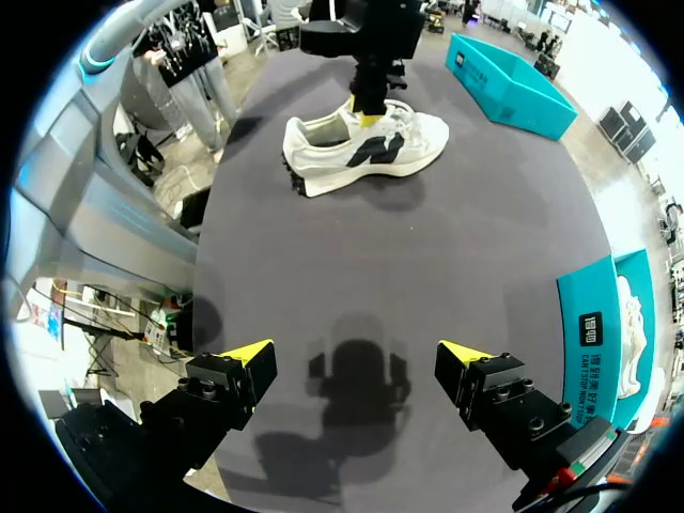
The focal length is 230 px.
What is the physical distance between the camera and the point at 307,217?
0.337m

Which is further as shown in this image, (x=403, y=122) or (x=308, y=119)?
(x=308, y=119)

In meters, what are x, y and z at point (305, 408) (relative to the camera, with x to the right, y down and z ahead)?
(-0.071, 0.200, 0.256)

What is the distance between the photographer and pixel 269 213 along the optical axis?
34.2cm

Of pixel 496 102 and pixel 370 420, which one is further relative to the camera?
pixel 496 102

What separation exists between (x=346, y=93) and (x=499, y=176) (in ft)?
1.326

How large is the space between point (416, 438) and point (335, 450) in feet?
0.381

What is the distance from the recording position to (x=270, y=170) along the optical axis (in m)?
0.369

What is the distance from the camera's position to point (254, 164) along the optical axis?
37.7 cm

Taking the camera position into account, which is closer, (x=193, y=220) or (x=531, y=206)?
(x=531, y=206)

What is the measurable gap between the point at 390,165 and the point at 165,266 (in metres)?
0.688

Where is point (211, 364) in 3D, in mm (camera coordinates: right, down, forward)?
(-56, 40, 67)

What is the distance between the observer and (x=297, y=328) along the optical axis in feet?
0.950

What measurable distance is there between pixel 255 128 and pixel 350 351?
496 millimetres

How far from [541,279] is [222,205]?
0.589 meters

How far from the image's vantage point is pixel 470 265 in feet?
1.013

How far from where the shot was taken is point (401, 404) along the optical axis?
256 millimetres

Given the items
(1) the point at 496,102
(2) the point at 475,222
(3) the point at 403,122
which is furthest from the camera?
(1) the point at 496,102

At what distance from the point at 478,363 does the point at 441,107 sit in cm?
56.7

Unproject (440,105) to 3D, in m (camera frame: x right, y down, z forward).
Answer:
(0.207, -0.387, 0.425)

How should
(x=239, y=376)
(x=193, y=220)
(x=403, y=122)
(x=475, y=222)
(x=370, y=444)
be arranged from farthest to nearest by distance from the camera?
(x=193, y=220) > (x=475, y=222) > (x=403, y=122) > (x=370, y=444) > (x=239, y=376)

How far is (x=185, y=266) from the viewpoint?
592 millimetres

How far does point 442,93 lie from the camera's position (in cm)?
44.4
